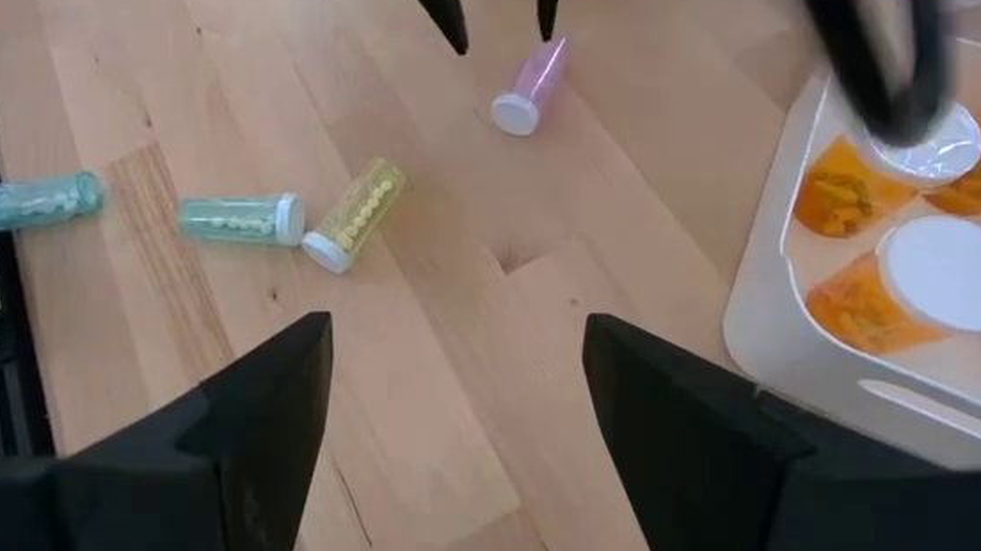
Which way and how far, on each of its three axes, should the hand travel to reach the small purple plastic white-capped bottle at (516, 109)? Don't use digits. Four centimetres to the right, then one centimetre up, then twenty-three centimetres forward.
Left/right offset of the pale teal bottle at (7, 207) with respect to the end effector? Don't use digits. Twenty-three centimetres to the left.
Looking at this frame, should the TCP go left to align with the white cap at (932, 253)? Nope.
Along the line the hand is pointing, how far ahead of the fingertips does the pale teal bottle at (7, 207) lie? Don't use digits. Twenty centimetres.
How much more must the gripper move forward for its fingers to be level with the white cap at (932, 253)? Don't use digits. Ten centimetres.
